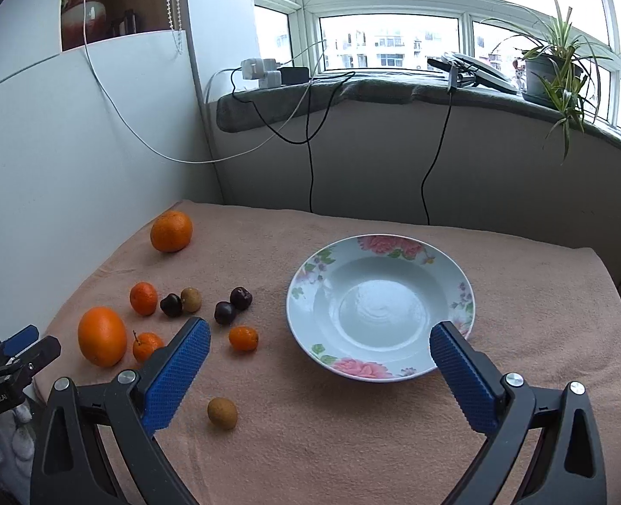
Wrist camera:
What depth would a depth sensor at the camera report for the spot at pixel (456, 52)? (Unit: centimeters) Reply in plain English.
Answer: 78.0 cm or so.
What is the distance between the spot at pixel (331, 55) and the spot at pixel (391, 296), measured point to point? (Unit: centimeters) Reply in plain English.
Answer: My estimate is 121.5 cm.
Is the spot at pixel (331, 55) at less than 40 cm from the camera? Answer yes or no.
Answer: no
i need the depth for the spot at pixel (391, 296)
(Unit: centimeters) Reply in plain English.
Answer: Its depth is about 26.6 cm.
Of the spot at pixel (504, 129) and the spot at pixel (470, 84), which is a longer way from the camera? Reply in plain English.
Answer: That would be the spot at pixel (470, 84).
What's the distance from my viewpoint to the spot at pixel (388, 449)? (Unit: centimeters) Reply in plain English.
Answer: The depth is 15.0 cm.
Find the distance between the spot at pixel (388, 408) and the camera. (Unit: centimeters) Reply in plain English.
Answer: The camera is 17.8 cm from the spot at pixel (388, 408).
